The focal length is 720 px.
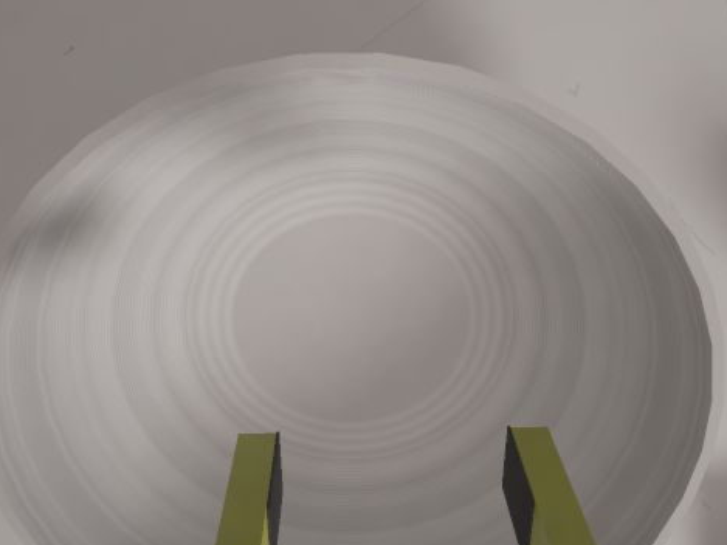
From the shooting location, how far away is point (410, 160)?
7.77 inches

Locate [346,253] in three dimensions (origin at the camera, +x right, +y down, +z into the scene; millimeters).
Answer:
(-5, -6, 217)

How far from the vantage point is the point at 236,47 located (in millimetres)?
195

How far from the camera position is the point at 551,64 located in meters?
0.197

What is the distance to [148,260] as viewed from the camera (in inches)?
8.08

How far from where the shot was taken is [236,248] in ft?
0.704

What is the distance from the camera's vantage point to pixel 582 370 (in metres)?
0.216

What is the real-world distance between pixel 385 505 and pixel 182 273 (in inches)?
4.04

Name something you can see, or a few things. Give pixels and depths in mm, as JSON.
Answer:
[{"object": "bowl", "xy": [341, 335], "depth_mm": 229}]

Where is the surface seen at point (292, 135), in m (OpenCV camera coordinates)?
(-0.019, -0.036, 0.188)

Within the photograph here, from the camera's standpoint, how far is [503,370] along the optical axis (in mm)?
232

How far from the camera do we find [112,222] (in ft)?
0.613
